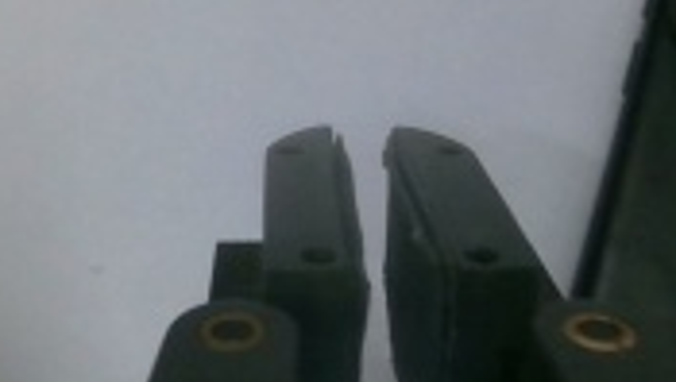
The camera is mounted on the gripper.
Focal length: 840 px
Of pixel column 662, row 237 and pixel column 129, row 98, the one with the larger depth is pixel column 129, row 98.
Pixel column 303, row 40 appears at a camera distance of 6.6 inches.
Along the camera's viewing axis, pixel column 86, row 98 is 6.7 inches out.
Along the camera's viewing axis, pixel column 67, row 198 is 6.3 inches out.
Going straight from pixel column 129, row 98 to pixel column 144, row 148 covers 0.5 inches.
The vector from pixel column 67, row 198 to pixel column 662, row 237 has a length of 4.2 inches.
